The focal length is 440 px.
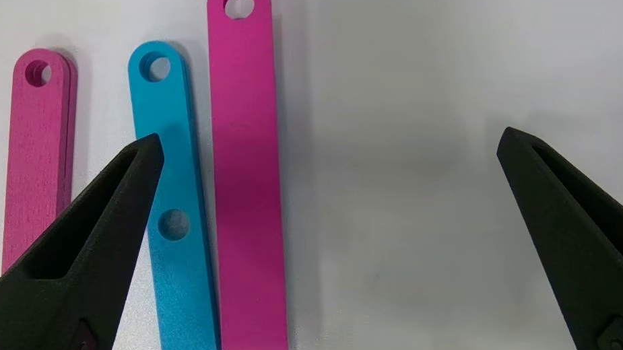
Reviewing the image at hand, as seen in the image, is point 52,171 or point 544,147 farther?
point 52,171

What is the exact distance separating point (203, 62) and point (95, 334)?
9.2 centimetres

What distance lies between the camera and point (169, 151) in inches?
5.45

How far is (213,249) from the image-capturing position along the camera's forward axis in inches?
5.56

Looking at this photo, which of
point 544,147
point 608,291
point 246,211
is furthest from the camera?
point 246,211

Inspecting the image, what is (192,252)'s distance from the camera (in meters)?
0.136

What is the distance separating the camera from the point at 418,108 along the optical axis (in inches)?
5.57

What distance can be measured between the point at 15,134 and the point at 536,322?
0.579 feet

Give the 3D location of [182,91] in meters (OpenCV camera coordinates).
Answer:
(-0.042, -0.027, 0.139)

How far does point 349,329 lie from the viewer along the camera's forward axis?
0.462ft

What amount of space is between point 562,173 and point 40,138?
15.1 cm

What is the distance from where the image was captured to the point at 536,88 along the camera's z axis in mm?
140

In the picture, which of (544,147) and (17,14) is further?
(17,14)

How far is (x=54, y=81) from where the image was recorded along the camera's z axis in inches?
5.44

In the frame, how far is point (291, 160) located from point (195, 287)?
0.050 m

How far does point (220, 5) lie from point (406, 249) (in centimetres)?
9.7

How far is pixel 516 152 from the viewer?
0.117 m

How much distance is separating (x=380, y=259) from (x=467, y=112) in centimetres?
5.4

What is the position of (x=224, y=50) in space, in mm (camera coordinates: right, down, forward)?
(-27, -39, 136)

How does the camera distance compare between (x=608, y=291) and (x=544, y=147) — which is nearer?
(x=608, y=291)

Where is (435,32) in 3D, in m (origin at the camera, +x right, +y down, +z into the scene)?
(0.040, -0.046, 0.142)

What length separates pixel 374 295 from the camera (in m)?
0.141

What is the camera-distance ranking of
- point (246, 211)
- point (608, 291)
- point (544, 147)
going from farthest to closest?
point (246, 211) → point (544, 147) → point (608, 291)
